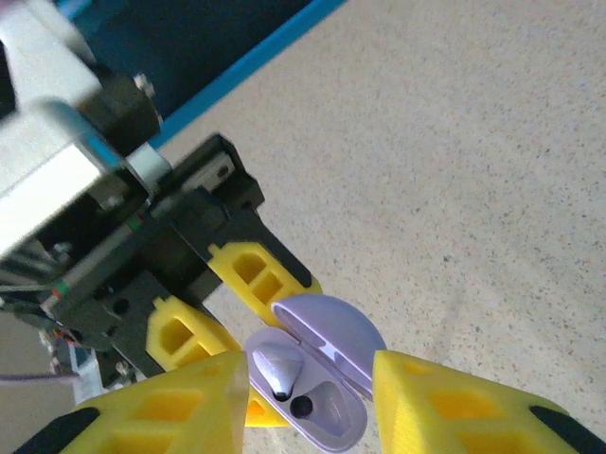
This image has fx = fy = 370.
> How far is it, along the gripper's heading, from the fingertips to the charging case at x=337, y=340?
About 0.6 in
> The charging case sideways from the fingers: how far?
Right: 0.3 in
